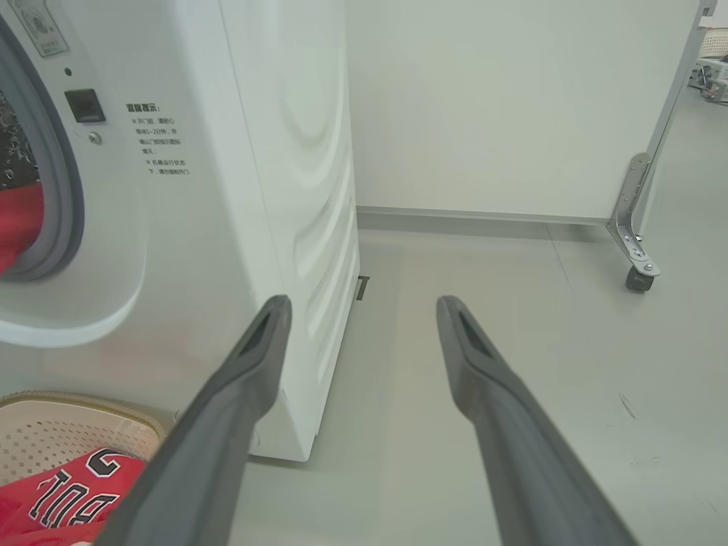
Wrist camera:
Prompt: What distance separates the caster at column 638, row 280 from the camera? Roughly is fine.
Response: 78 centimeters

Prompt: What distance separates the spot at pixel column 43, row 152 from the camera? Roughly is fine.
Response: 28 centimeters

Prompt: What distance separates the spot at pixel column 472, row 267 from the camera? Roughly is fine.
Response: 90 centimeters

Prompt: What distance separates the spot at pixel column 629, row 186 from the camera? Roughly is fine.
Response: 85 centimeters

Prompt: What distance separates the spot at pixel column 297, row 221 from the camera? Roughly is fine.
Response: 42 centimeters

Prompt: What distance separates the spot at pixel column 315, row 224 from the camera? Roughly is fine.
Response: 50 centimeters

